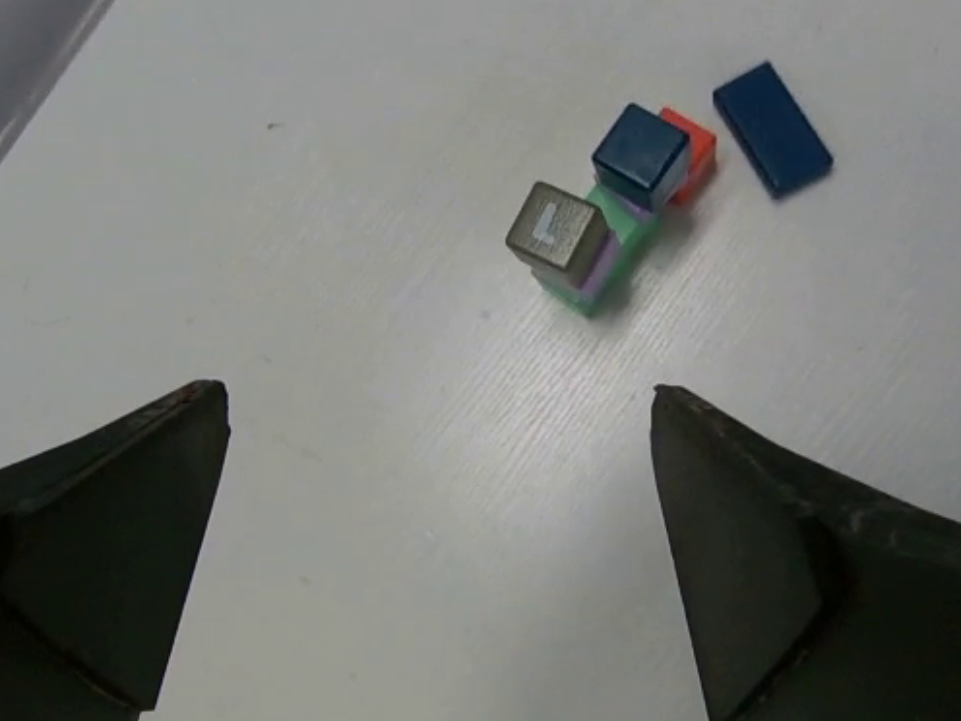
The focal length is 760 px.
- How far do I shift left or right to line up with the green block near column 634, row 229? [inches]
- It comes to 3.3 inches right.
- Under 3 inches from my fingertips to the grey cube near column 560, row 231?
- No
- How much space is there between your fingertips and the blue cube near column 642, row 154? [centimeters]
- 19.6 centimeters, roughly.
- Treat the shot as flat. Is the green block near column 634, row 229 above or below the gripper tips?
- The green block near column 634, row 229 appears above the gripper tips in the shot.
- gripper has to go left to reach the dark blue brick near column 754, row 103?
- No
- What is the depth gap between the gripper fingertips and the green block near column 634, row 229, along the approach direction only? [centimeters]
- The green block near column 634, row 229: 17.2 centimeters.
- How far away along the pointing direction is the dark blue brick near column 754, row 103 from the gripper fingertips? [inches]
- Around 8.8 inches to go.
